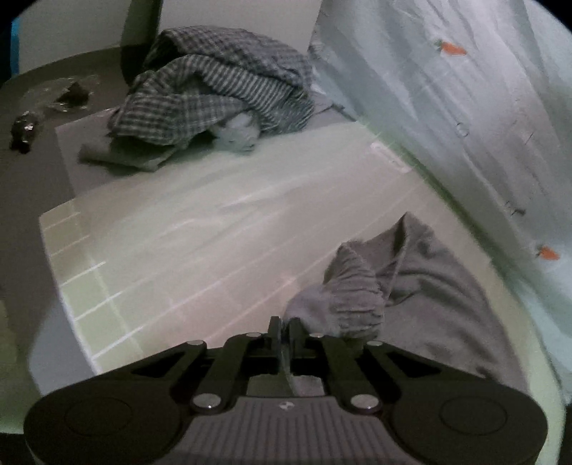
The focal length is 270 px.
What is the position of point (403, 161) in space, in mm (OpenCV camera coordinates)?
(255, -213, 509)

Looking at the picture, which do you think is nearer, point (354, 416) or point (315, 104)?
point (354, 416)

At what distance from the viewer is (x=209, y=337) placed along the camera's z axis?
20.0 centimetres

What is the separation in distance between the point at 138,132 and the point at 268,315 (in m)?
0.227

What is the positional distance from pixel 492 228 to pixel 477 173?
0.124 meters

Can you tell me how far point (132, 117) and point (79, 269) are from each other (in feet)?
0.522

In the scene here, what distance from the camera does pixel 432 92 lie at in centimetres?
38.7

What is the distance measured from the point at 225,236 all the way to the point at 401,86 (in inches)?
18.83

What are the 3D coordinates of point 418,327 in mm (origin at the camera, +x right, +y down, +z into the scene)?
(153, 79, 272)

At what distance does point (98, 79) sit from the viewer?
293 millimetres

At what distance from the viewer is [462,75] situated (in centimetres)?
32.7

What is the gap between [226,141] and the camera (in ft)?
1.055

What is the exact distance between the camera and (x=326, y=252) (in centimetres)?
29.6

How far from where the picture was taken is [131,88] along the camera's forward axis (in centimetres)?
23.8

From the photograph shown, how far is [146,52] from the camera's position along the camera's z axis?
32.1 centimetres

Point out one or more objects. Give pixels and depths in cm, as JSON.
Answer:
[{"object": "grey garment", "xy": [421, 286], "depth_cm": 30.6}]

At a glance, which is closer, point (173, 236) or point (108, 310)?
point (108, 310)

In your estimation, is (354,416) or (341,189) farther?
(341,189)
